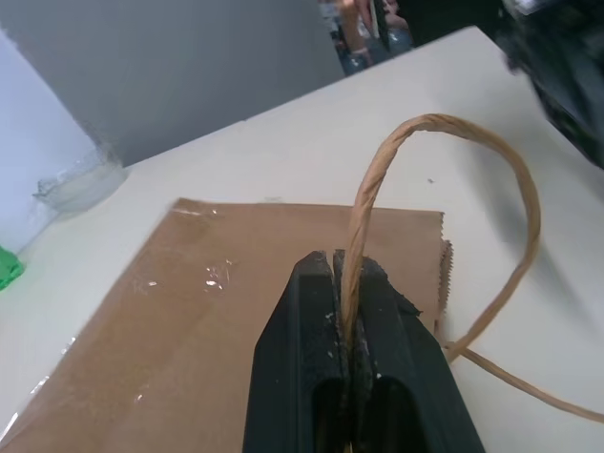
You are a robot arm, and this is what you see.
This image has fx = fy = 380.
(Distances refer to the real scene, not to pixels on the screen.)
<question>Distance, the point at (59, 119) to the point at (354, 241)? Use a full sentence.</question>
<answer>Going straight from the point at (59, 119) to the point at (354, 241) covers 89.6 cm.</answer>
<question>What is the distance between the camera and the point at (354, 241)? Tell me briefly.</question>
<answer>The point at (354, 241) sits 7.4 cm from the camera.</answer>
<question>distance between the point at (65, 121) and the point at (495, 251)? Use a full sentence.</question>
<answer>Going straight from the point at (65, 121) to the point at (495, 251) covers 86.8 cm.</answer>
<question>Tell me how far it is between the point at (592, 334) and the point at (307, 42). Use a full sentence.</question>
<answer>A straight line from the point at (592, 334) to the point at (307, 42) would be 86.6 cm long.</answer>
